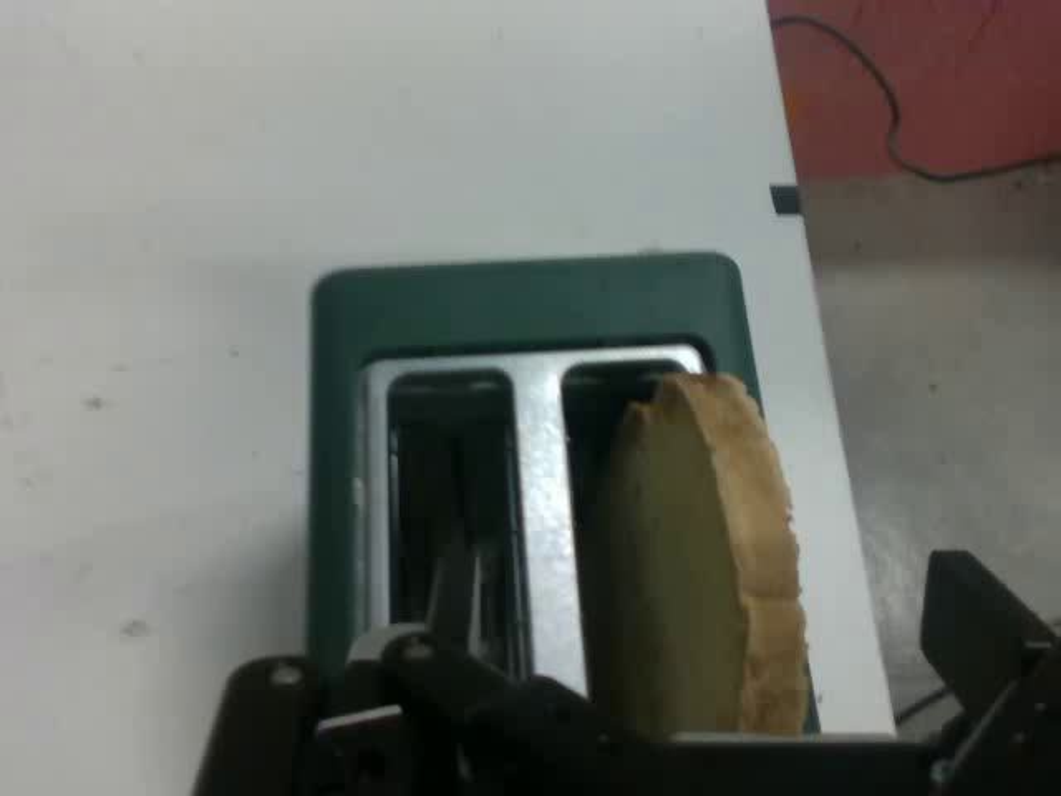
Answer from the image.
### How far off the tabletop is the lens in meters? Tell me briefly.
The camera is 0.41 meters above the tabletop.

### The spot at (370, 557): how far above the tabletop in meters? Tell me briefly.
The spot at (370, 557) is 0.16 meters above the tabletop.

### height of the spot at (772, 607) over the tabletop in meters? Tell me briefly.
The spot at (772, 607) is 0.21 meters above the tabletop.

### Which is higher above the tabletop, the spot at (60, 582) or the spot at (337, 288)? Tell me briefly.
Of the spot at (60, 582) and the spot at (337, 288), the spot at (337, 288) is higher.

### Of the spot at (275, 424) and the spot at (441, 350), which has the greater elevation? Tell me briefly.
The one that's higher is the spot at (441, 350).

